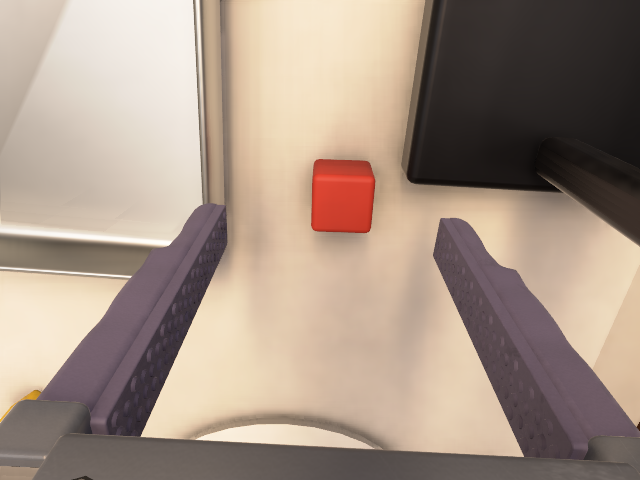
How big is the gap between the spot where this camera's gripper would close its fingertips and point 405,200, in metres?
0.084

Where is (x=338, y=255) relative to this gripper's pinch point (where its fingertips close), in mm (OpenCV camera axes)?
(6, 13, 86)

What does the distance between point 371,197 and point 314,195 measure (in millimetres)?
27

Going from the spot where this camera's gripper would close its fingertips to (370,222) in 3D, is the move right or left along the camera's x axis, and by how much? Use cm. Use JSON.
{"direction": "right", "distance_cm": 2.0}

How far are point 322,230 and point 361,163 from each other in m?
0.040

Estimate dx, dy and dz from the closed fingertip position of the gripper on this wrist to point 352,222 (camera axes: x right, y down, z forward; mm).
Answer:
(11, -5, 43)

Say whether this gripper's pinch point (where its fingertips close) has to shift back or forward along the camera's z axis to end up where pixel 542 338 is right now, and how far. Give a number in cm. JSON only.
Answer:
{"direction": "back", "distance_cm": 6.7}

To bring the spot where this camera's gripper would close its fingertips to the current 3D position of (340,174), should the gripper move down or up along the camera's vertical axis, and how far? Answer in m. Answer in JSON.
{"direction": "up", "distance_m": 0.027}

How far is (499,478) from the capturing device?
0.058 metres

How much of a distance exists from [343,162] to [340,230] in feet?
0.117

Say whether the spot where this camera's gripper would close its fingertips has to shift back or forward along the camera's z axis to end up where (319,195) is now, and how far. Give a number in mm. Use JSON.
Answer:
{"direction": "forward", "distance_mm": 37}

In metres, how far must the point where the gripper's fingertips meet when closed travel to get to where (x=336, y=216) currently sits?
0.043

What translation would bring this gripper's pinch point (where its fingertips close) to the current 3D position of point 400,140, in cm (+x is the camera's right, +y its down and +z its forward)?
(3.7, -4.8, 5.5)

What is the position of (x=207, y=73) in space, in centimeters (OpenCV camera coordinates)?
(-4.7, -6.9, 18.0)

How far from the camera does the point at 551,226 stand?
24.4cm

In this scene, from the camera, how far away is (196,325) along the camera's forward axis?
27.8 centimetres

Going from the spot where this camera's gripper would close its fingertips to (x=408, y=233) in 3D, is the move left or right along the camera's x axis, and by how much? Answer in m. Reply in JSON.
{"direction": "right", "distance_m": 0.046}

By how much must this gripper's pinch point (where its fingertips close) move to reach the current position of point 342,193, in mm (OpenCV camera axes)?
(6, -18, 37)

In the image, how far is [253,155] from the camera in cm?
22.8

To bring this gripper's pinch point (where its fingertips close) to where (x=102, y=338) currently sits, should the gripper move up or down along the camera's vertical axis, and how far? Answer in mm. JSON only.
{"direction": "down", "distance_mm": 25}
